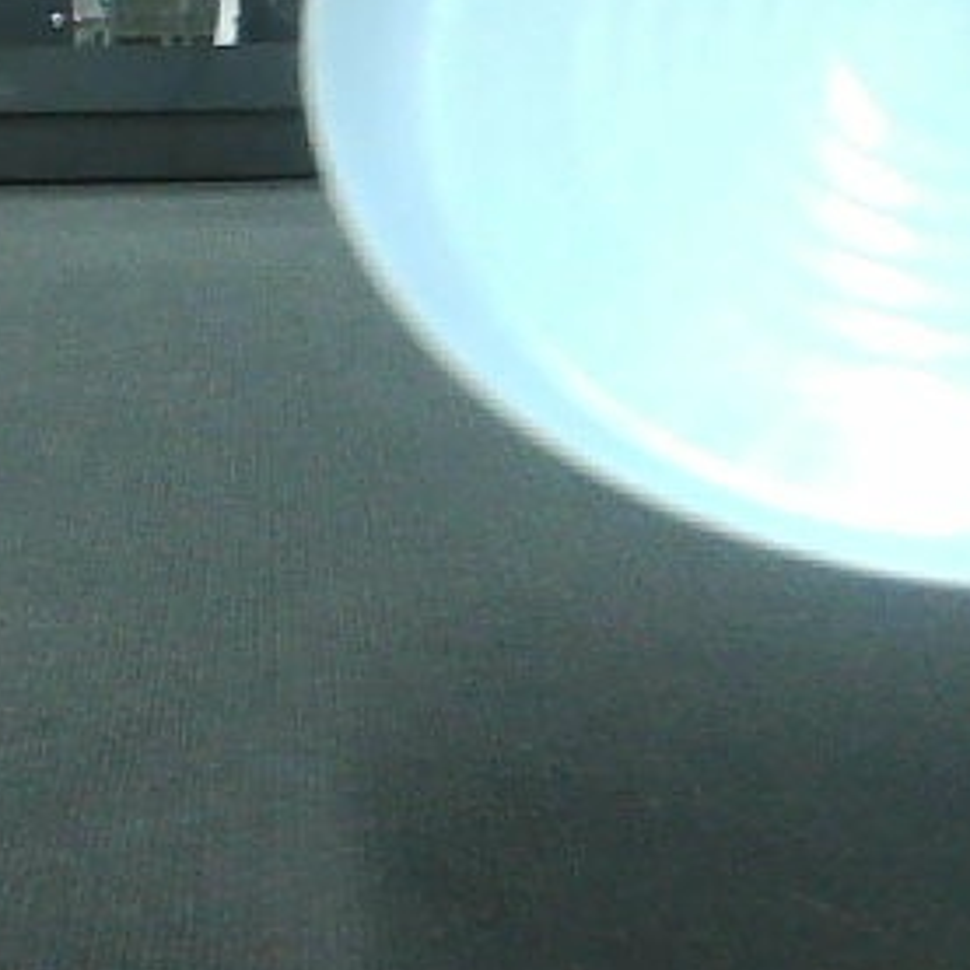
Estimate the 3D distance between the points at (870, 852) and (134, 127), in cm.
81.3
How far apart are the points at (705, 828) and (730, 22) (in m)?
0.16
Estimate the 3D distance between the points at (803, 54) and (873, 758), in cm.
16.7
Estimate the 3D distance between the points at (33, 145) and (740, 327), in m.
0.87
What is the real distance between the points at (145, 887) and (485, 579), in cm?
17.7
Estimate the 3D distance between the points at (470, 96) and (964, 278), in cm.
8.7
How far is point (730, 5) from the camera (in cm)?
28.1
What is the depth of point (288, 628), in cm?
45.7
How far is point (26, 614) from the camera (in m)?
0.47
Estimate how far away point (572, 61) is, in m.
0.28
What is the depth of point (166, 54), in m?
1.03
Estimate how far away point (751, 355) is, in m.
0.25
